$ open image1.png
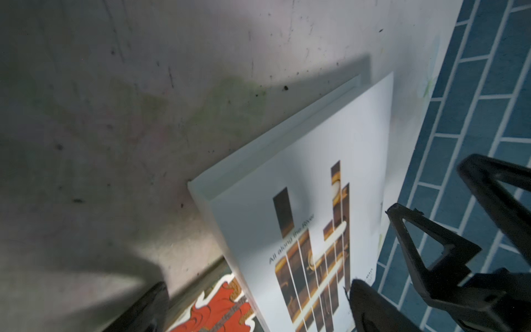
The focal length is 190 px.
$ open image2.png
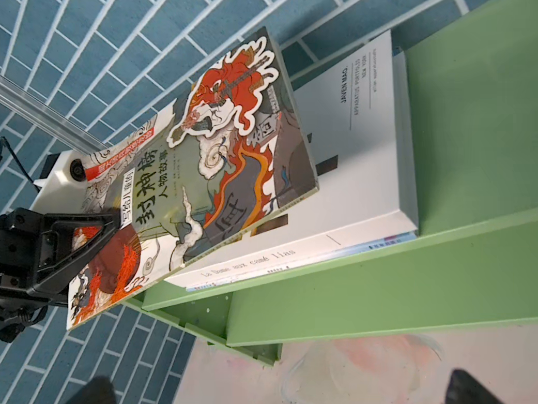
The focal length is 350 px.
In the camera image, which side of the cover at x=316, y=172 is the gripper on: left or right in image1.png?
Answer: left
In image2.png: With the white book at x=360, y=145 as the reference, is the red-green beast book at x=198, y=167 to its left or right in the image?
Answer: left
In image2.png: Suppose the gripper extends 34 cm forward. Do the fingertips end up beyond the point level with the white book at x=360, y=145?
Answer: yes
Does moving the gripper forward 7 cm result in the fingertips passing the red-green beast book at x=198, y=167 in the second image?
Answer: no
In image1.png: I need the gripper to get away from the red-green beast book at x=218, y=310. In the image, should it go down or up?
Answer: up
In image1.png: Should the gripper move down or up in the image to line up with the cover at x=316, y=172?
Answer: up
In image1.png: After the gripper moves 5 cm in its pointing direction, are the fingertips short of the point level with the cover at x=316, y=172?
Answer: no
